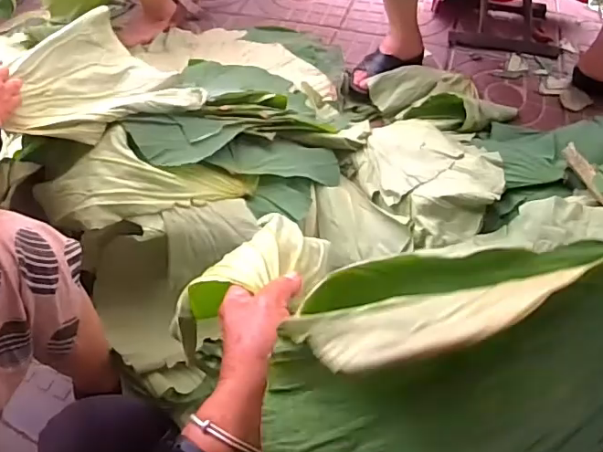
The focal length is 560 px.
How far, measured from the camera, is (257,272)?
0.430 meters

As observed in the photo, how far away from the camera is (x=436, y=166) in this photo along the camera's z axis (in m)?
0.931

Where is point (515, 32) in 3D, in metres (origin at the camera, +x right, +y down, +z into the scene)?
(0.593, -0.478, 1.354)

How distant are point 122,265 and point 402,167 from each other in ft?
1.613

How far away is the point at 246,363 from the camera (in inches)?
13.97

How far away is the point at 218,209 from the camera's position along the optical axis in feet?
2.474

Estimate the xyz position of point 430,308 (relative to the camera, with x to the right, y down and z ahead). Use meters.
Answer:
(0.063, 0.040, 0.263)

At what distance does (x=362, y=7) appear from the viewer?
1.468 meters

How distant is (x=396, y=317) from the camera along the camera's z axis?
0.850ft

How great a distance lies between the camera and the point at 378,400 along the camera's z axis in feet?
0.933

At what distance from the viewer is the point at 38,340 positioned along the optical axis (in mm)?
574

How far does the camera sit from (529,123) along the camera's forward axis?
3.794 feet

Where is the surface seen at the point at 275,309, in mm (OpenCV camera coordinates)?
(-16, 56, 378)
